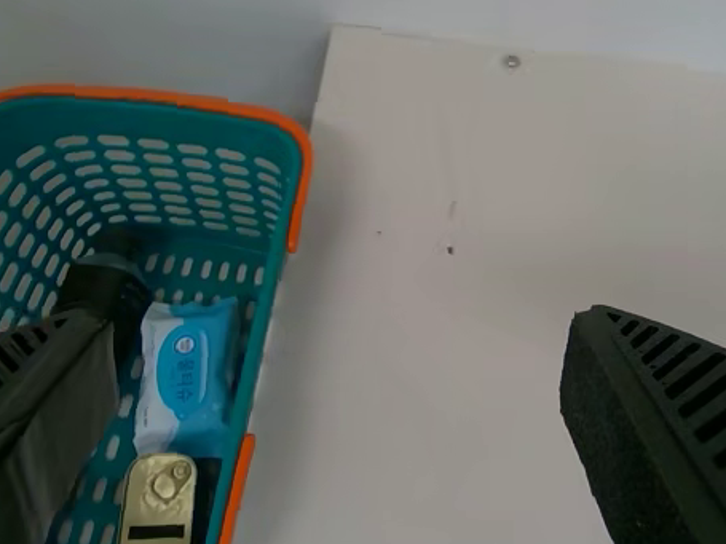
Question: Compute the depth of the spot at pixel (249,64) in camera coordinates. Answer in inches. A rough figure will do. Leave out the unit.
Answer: 26

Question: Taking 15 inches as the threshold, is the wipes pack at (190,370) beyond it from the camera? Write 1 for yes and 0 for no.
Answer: 1

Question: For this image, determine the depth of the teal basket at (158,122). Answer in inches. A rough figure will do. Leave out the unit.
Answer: 20

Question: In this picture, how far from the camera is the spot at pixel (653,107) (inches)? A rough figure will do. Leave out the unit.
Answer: 22

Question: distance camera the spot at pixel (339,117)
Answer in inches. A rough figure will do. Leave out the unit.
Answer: 21

